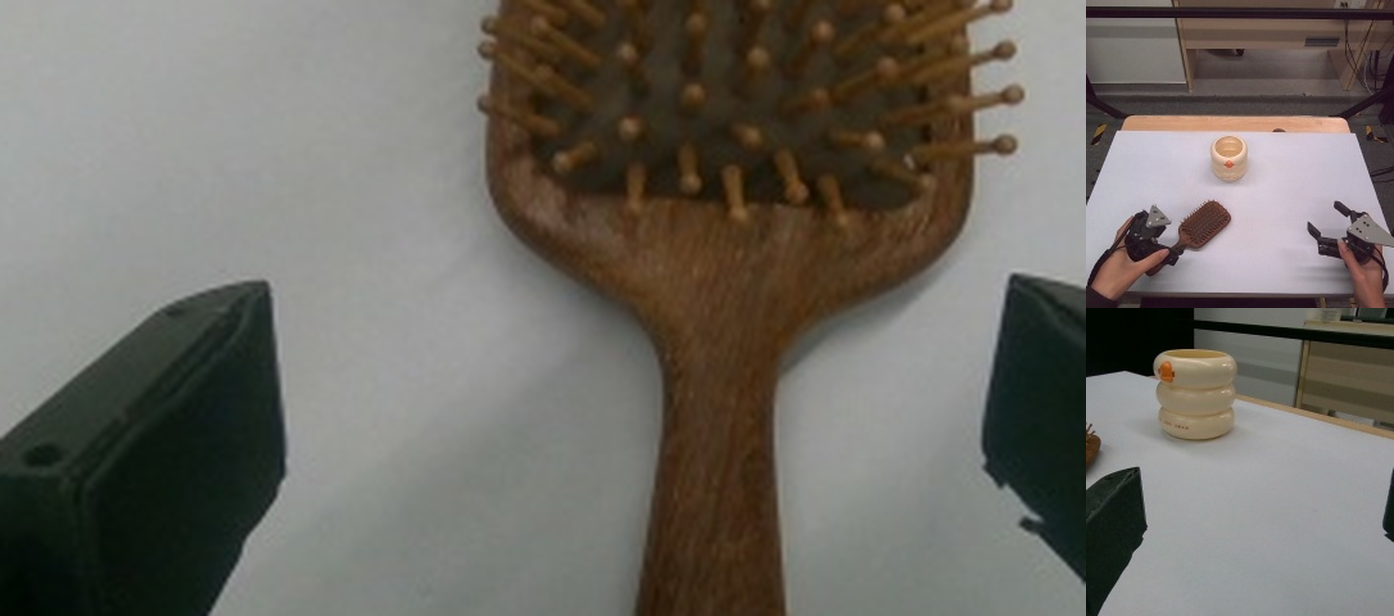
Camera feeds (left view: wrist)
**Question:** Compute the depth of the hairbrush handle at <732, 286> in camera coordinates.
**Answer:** Seen from the camera, the hairbrush handle at <732, 286> lies at a depth of 13.4 cm.

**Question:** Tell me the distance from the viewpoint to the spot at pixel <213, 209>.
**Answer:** The z-distance from the camera to the spot at pixel <213, 209> is 15.7 cm.

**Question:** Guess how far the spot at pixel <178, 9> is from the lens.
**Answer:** The camera sees the spot at pixel <178, 9> at a depth of 16.9 cm.

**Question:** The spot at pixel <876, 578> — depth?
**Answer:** The range from the camera to the spot at pixel <876, 578> is 13.5 cm.

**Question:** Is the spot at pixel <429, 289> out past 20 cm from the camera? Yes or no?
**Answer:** no

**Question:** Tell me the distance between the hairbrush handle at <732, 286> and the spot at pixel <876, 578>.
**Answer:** The 3D distance between the hairbrush handle at <732, 286> and the spot at pixel <876, 578> comes to 5.2 cm.

